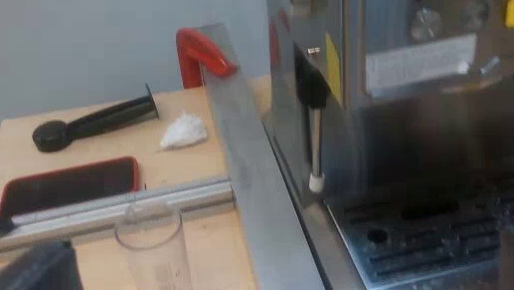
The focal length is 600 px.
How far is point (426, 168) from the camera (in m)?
0.563
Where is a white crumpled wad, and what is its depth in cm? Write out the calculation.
Position in the image: (184, 131)
Endpoints: (163, 135), (203, 125)
Size in the image = √((203 - 163)² + (135 - 125)²) = 41 px
Real size ≈ 4.9 cm
Distance from the camera = focal length · real size / size in the image = 600 · 4.9 / 41 = 71.7 cm
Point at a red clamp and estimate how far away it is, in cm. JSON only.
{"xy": [199, 55], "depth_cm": 79.9}
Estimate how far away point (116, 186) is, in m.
0.660
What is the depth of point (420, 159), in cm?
55.4
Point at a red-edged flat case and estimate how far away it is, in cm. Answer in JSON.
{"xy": [70, 185], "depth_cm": 66.9}
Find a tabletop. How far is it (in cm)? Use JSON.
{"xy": [229, 267], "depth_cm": 57.1}
